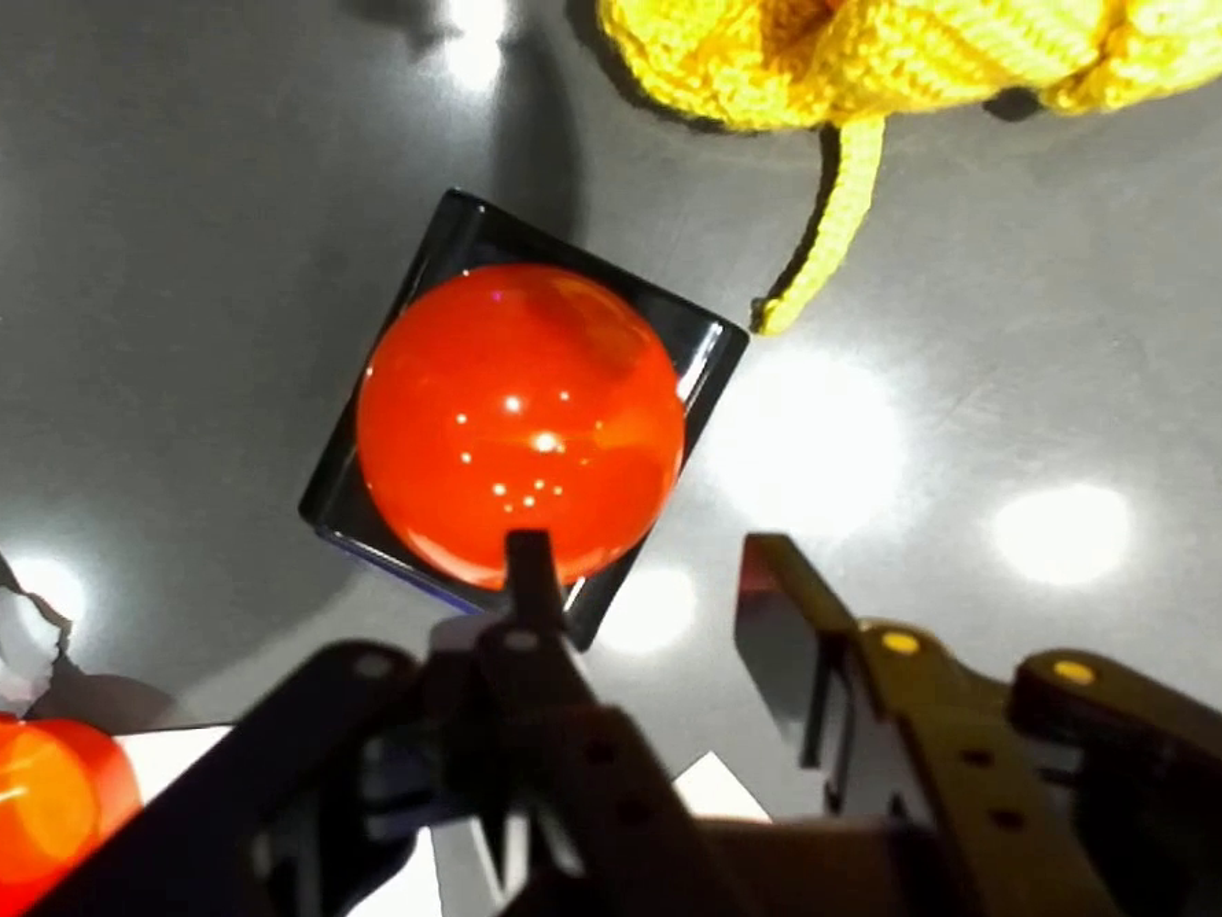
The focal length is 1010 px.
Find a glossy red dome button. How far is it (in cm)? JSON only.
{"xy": [519, 407], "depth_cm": 25.3}
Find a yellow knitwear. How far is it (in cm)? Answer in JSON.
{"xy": [751, 63], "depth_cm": 31.2}
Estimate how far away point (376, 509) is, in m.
0.293
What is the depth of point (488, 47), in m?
0.348
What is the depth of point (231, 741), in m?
0.104
